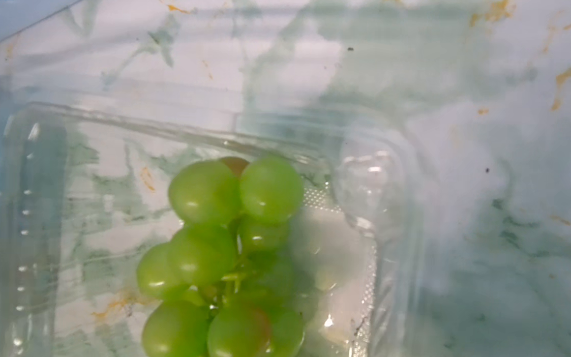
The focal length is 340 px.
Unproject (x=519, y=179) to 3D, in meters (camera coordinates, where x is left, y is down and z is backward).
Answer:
(-0.074, 0.000, -0.095)

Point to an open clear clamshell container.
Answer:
(171,131)

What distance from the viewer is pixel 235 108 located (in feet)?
0.498

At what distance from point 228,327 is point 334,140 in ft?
0.225

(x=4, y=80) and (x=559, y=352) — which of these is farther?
(x=4, y=80)

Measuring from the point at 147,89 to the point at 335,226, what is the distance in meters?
0.110

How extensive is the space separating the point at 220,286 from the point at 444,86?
96mm

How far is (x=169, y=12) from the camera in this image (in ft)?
0.562

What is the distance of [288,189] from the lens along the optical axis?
0.367 feet

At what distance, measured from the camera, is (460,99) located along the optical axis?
10.5cm

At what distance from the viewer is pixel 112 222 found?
0.188 metres

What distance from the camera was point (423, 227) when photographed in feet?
0.360

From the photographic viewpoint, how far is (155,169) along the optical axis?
174 mm

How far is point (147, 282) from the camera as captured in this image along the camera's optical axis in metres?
0.127

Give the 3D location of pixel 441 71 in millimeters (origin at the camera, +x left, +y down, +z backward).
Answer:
(-53, -34, -108)

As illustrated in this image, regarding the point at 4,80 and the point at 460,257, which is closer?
the point at 460,257

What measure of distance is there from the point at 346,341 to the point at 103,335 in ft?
0.426
